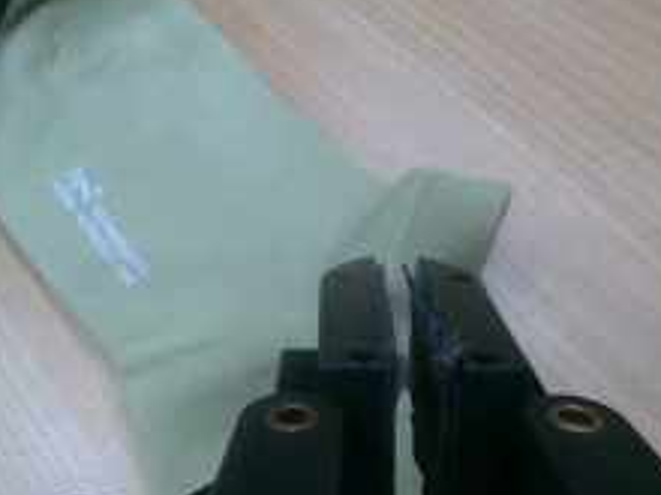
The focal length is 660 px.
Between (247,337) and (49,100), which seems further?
(49,100)

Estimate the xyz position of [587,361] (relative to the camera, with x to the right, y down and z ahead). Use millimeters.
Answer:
(56, 25, 140)

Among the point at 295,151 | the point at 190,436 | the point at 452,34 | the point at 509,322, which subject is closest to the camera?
the point at 190,436

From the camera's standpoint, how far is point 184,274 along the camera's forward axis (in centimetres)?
15.3

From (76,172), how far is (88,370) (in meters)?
0.056

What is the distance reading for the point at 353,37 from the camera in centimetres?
19.3

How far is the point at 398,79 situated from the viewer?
18.4cm

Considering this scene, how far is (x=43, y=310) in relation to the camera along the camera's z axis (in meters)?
0.153

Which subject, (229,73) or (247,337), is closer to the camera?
(247,337)

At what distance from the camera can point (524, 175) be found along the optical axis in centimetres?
16.6

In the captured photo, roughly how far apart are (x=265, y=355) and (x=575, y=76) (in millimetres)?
116

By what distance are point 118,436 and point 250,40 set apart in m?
0.119

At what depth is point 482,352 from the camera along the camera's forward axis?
2.95 inches

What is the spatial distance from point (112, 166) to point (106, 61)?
37mm

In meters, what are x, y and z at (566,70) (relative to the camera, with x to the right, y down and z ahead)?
(0.065, -0.049, 0.183)

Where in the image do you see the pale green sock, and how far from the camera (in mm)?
[130, 214], 165 mm

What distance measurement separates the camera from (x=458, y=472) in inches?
2.94

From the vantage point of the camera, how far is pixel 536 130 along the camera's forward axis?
0.566ft
